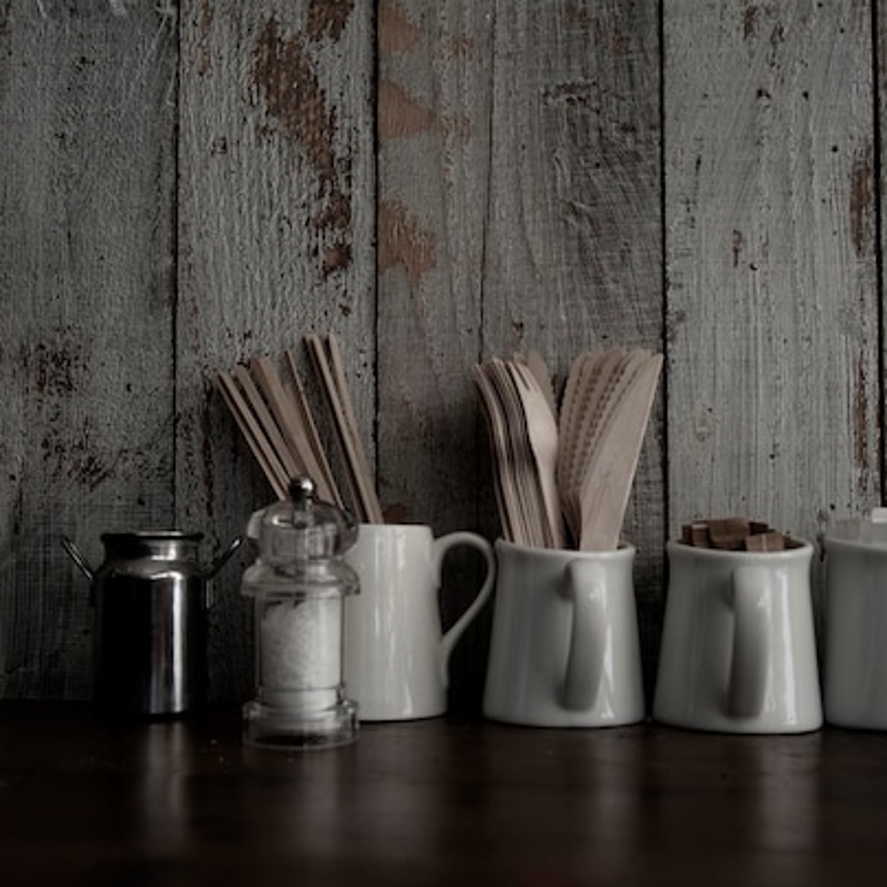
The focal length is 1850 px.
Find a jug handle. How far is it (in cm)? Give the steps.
Location: (475, 602)
Edge pixels: (446, 688), (468, 532)
Span in the image = sqrt((468 - 446)^2 + (688 - 532)^2) = 158 px
Actual span: about 7.9 cm
Distance = focal length * actual span / span in the image = 1850 * 7.9 / 158 = 92.5 cm
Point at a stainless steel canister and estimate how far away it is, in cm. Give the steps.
Location: (150, 620)
Edge pixels: (150, 532), (150, 714)
Span in the image = 714 - 532 = 182 px
Actual span: about 9.0 cm
Distance = focal length * actual span / span in the image = 1850 * 9.0 / 182 = 91.5 cm
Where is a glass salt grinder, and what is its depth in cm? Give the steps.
Location: (299, 624)
Edge pixels: (297, 747), (304, 477)
Span in the image = sqrt((304 - 297)^2 + (747 - 477)^2) = 270 px
Actual span: about 12.5 cm
Distance = focal length * actual span / span in the image = 1850 * 12.5 / 270 = 85.6 cm
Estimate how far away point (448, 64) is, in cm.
98.7
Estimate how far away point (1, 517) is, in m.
0.99
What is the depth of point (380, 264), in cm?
98.4
